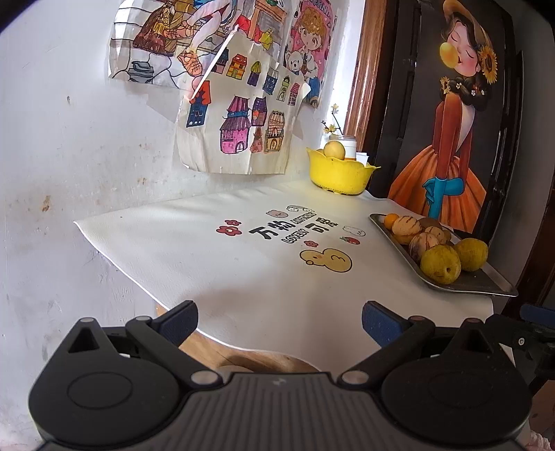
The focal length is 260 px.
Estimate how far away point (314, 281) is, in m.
0.246
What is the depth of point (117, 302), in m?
0.340
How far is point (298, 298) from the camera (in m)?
0.215
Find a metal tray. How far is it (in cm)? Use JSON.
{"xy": [484, 281], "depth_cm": 30.5}
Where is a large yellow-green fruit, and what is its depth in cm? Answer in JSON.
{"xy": [471, 249], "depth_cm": 31.6}
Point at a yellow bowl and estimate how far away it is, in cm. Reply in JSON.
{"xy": [332, 174], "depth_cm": 65.5}
